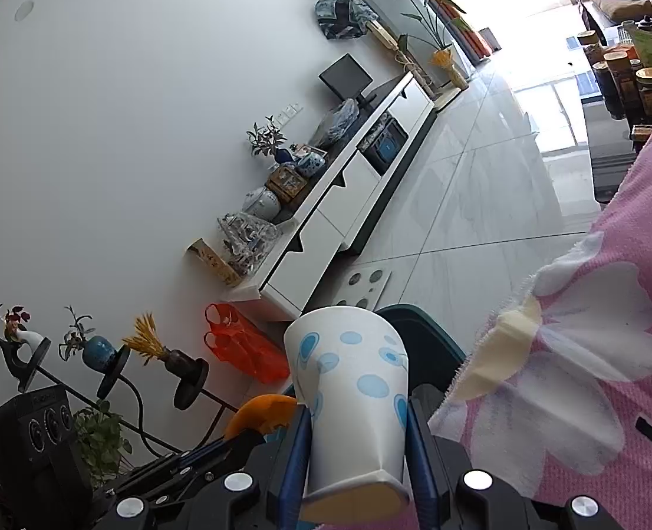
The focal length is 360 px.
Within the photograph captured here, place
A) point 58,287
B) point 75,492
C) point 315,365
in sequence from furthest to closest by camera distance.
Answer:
point 58,287 → point 75,492 → point 315,365

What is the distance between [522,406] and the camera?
0.395ft

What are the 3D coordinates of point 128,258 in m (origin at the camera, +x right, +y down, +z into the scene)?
(-0.947, -0.065, 1.566)

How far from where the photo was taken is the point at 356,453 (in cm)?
8.4

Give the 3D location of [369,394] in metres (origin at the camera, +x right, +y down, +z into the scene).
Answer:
(0.013, 0.038, 0.102)

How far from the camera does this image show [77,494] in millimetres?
157

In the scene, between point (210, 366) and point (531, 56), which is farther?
point (531, 56)

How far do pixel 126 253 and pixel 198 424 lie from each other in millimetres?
913

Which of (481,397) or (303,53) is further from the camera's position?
(303,53)

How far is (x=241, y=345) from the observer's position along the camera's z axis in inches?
60.51

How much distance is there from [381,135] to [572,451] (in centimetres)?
222.1

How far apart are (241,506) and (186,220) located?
6.082ft

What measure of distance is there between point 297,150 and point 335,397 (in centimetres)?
211.9

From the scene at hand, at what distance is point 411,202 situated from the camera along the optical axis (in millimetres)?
1919

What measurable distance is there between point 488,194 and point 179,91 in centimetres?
170.7

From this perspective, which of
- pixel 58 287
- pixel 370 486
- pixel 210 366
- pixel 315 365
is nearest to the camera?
pixel 370 486

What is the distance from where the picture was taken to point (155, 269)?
1.638 m

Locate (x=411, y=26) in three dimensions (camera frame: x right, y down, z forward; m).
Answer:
(0.662, -2.081, 2.561)

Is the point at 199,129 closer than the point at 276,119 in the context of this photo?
Yes

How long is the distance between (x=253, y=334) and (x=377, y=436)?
61.11 inches

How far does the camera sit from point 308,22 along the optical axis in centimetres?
239.6

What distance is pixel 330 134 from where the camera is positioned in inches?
85.53

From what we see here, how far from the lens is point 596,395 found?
0.101 m
